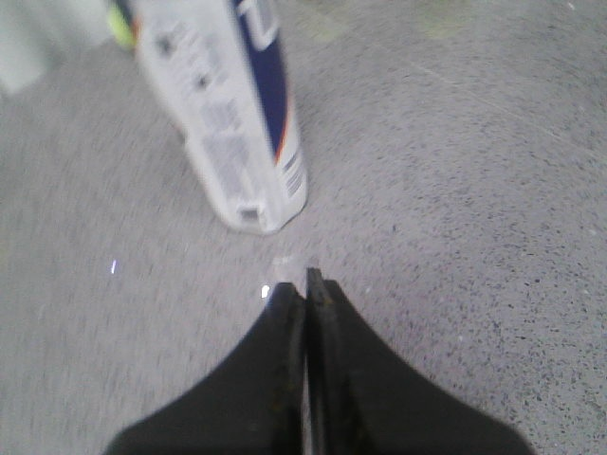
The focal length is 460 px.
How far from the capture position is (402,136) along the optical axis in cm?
39.1

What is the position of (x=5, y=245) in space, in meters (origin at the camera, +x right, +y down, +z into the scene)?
(-0.242, 0.032, 0.379)

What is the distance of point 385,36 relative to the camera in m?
0.470

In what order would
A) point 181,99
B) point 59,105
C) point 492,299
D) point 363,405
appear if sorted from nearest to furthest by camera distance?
point 363,405
point 181,99
point 492,299
point 59,105

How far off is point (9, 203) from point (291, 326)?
0.400 meters

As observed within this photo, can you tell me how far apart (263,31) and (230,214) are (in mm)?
144

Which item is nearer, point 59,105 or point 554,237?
point 554,237

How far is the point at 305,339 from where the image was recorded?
0.365 feet

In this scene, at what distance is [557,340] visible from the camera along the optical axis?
0.934ft

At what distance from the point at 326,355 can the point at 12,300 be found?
0.343 metres

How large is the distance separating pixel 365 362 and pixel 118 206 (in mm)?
352

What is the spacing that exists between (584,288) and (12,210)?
44.2 centimetres

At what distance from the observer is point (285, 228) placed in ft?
1.163

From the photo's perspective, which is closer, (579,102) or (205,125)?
(205,125)

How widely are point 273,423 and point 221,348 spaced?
26.2 cm

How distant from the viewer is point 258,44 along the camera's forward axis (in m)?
0.219

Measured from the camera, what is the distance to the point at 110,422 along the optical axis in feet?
0.952

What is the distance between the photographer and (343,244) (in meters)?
0.340

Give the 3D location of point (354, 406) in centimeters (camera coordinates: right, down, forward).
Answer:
(0.7, 2.8, 6.6)

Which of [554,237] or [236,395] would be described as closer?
[236,395]

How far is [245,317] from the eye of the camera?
0.318 m

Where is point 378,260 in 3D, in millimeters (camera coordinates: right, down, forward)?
(53, 38, 329)

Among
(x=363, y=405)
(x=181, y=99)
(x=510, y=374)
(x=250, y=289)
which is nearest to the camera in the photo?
(x=363, y=405)
